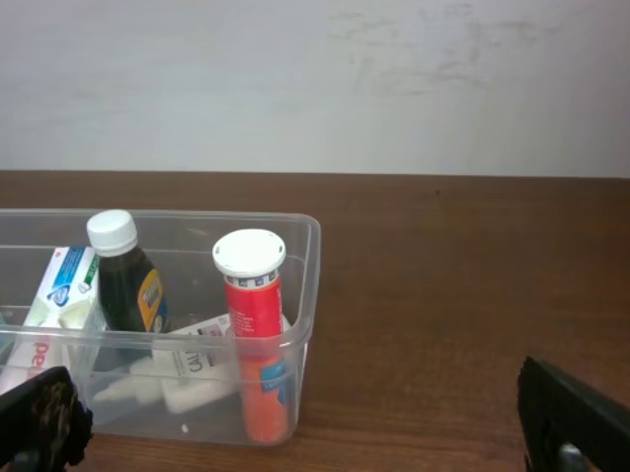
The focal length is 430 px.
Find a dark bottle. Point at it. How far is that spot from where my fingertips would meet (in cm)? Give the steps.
Where the fingertips would meet: at (278, 390), depth ≈ 9.5 cm
Dark bottle: at (132, 299), depth ≈ 31.0 cm
Forward = object depth - fingertip depth = 31.0 - 9.5 = 21.5 cm
Right of the fingertips ≈ -10.7 cm
Down from the fingertips ≈ 1.4 cm
Straight-line distance = √(forward² + right² + down²) = √(21.5² + (-10.7)² + 1.4²) = 24.1 cm
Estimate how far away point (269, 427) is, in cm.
25.5
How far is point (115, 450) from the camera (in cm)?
27.7
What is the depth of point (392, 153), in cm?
61.2
